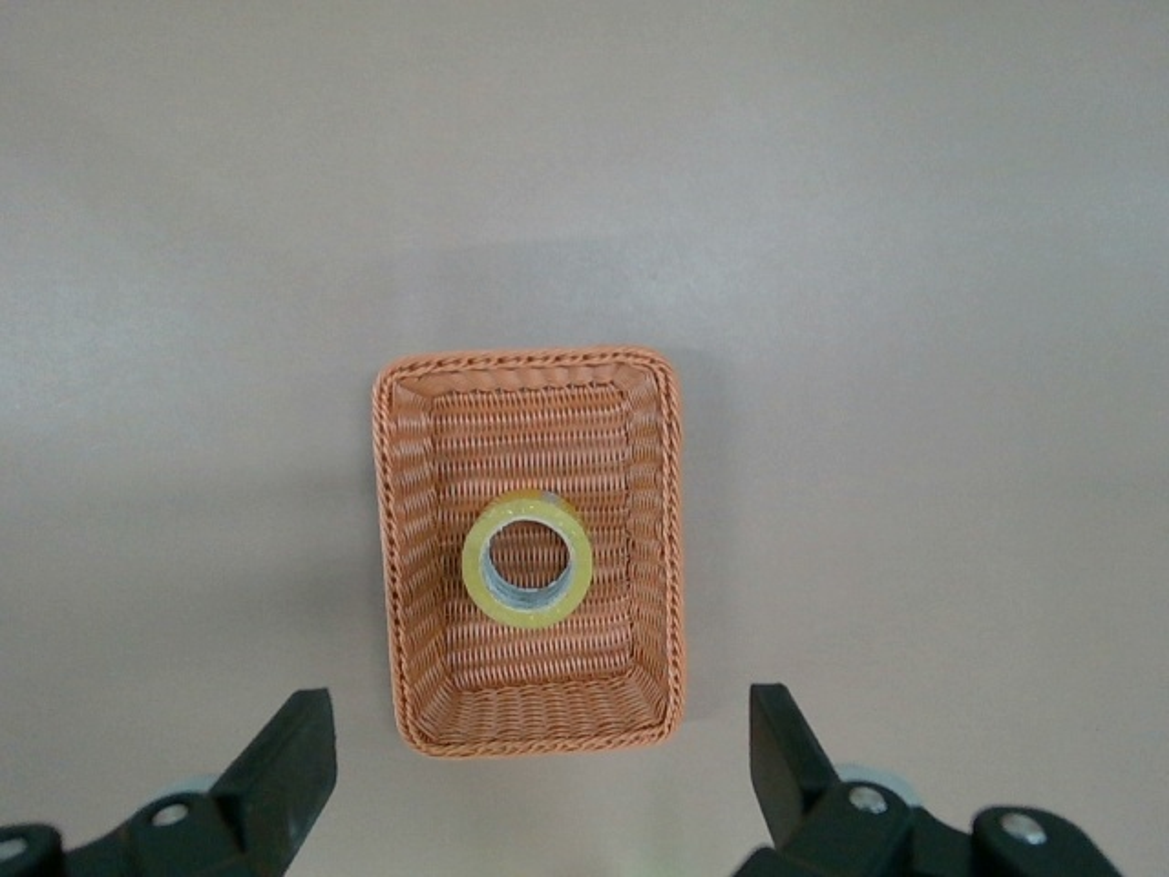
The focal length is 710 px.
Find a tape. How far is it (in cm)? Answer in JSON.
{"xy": [521, 607], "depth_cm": 60.7}
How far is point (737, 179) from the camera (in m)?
0.601
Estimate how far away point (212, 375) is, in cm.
60.9
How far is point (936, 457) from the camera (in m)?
0.638
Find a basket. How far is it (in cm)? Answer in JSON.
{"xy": [578, 424], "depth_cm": 62.3}
